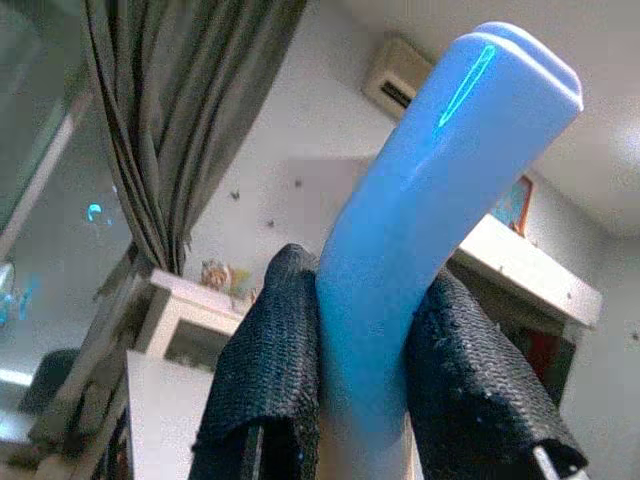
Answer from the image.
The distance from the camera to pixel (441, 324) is 6.6 centimetres.
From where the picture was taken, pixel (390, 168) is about 6.7 centimetres away.
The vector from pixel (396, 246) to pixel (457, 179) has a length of 1.5 centimetres.
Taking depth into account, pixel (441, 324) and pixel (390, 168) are 2.7 centimetres apart.
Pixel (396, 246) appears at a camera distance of 7.1 centimetres.
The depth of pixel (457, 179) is 6.9 centimetres.
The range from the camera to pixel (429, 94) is 6.8 centimetres.
